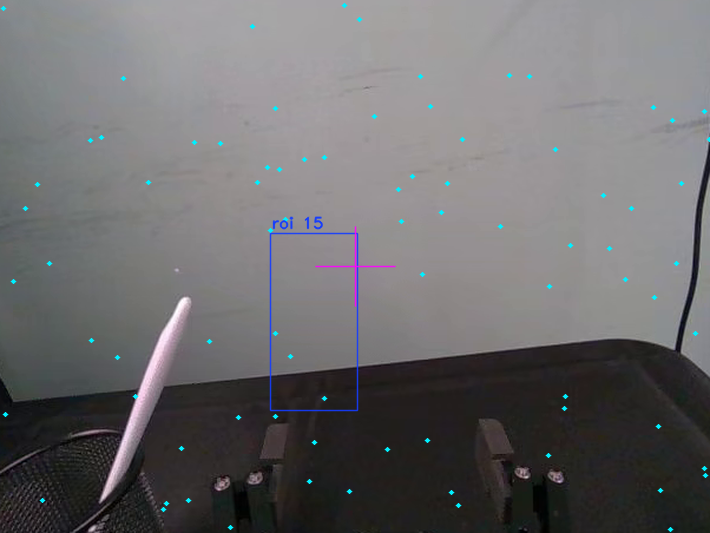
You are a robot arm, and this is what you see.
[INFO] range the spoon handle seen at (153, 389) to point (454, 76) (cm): 58.7
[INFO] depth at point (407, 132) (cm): 67.6
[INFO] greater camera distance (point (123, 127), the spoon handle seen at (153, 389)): point (123, 127)
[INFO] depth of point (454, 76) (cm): 64.5
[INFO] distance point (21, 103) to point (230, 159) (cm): 32.9
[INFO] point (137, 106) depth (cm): 68.7
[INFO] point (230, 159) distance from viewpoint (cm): 70.6
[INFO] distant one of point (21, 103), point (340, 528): point (21, 103)
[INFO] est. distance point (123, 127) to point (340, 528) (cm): 65.0
